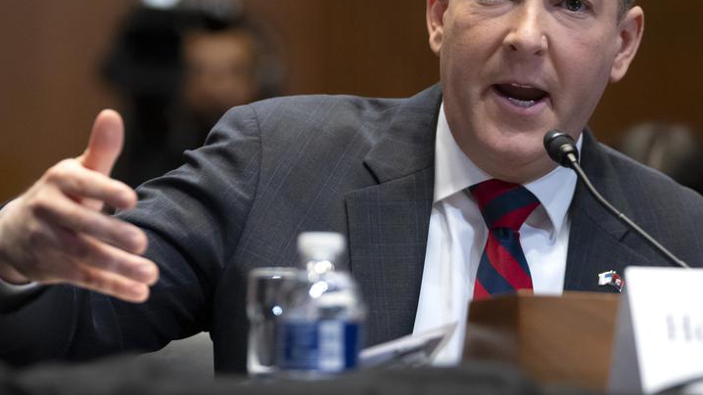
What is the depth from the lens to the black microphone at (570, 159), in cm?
218.0
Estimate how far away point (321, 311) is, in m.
1.927
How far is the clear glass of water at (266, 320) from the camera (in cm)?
201.5
